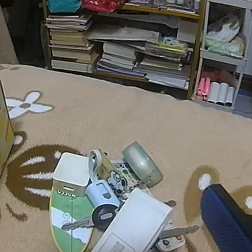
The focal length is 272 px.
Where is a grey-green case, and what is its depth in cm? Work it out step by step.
Location: (142, 163)
Edges: (126, 146), (155, 185)
Size in the image = √((155 − 126)² + (185 − 146)²) = 49 px
Real size ≈ 6.4 cm
Depth = focal length × real size ÷ size in the image = 272 × 6.4 ÷ 49 = 35.5 cm
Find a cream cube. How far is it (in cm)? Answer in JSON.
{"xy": [72, 172], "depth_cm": 33.9}
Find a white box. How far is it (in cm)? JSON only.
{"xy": [127, 240], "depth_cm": 24.8}
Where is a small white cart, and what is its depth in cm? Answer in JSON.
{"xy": [224, 44], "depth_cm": 95.3}
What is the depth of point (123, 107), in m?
0.493
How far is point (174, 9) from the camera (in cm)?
98.9
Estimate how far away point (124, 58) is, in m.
1.186
